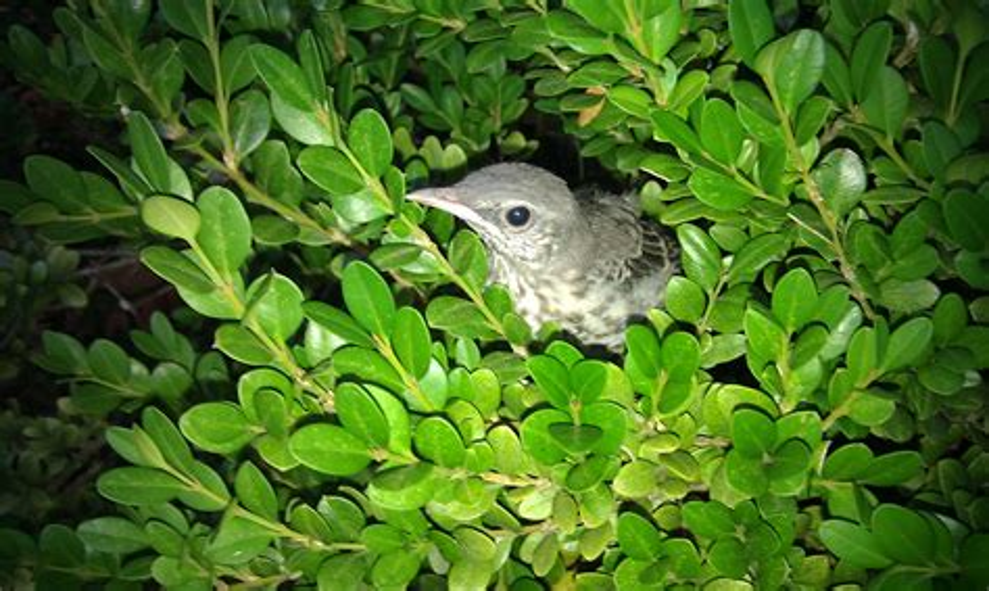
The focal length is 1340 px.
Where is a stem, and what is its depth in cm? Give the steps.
Pixel: (821, 205)
Edges: (766, 82), (869, 316)
Apparent size = sqrt((869 - 766)^2 + (316 - 82)^2) = 256 px
Real size ≈ 5.8 cm
Depth = focal length * real size / apparent size = 1340 * 5.8 / 256 = 30.4 cm
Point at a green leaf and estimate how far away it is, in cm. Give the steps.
Pixel: (224, 230)
Edges: (215, 186), (232, 274)
Apparent size = sqrt((232 - 215)^2 + (274 - 186)^2) = 90 px
Real size ≈ 2.0 cm
Depth = focal length * real size / apparent size = 1340 * 2.0 / 90 = 29.8 cm
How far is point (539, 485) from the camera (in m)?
0.312
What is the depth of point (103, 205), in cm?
31.1
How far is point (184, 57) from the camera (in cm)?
32.5
